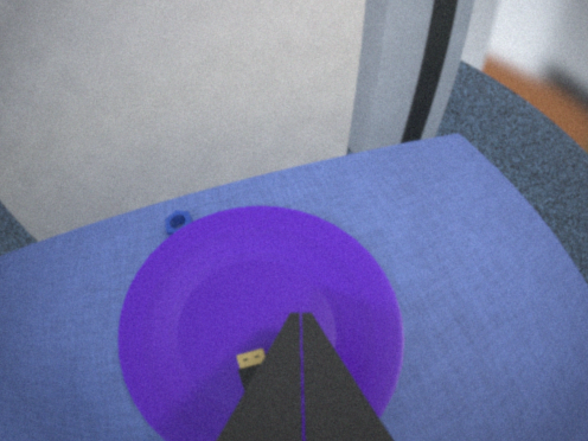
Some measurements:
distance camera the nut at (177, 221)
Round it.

0.23 m

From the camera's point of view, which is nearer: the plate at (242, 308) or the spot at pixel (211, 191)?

The plate at (242, 308)

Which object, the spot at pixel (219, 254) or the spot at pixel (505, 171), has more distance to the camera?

The spot at pixel (505, 171)

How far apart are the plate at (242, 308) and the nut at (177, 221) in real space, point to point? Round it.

0.11 m

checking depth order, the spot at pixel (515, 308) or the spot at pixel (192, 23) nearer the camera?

The spot at pixel (515, 308)

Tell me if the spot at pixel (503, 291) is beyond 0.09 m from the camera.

Yes

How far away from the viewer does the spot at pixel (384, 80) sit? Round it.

0.97 m

